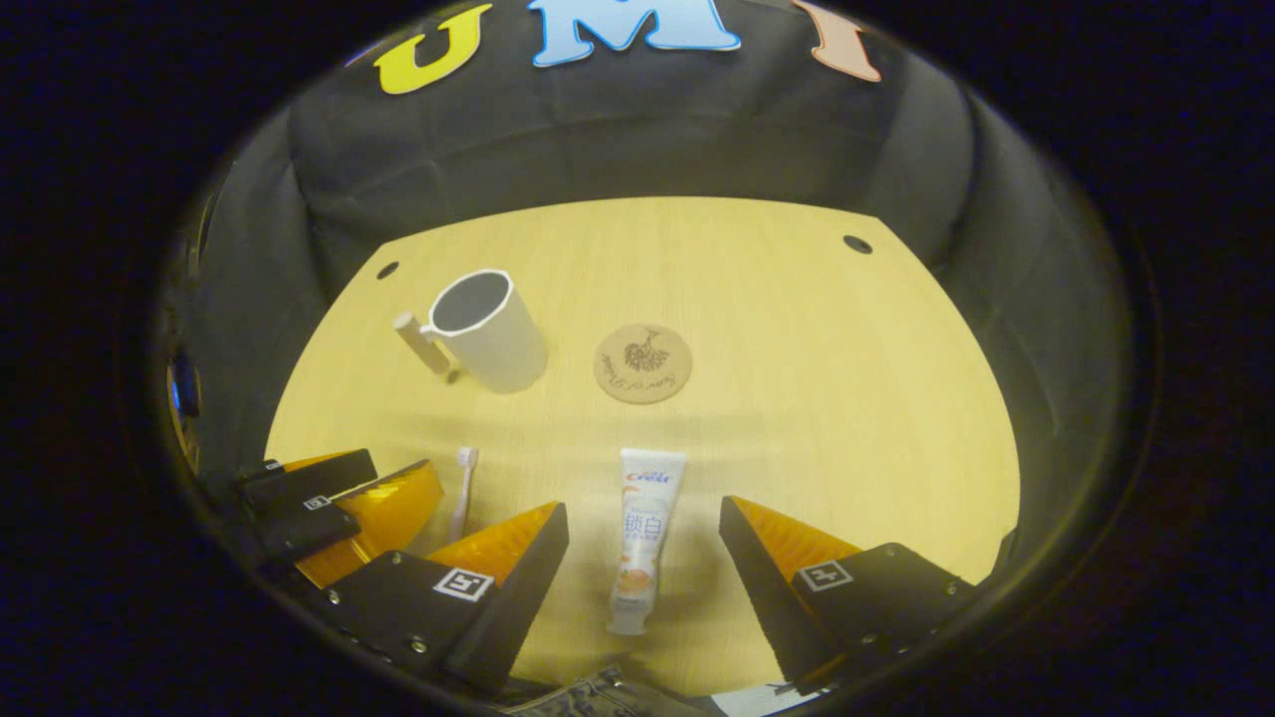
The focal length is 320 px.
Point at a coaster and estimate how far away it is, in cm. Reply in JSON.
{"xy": [642, 362], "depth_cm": 29.3}
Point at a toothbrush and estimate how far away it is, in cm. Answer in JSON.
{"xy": [466, 458], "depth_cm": 23.6}
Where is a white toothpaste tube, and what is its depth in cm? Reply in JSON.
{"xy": [639, 539], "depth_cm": 18.0}
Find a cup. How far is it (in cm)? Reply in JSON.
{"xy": [488, 330], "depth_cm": 21.2}
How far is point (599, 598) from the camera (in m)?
0.174
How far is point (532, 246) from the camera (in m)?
0.447
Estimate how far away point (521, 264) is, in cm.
41.6
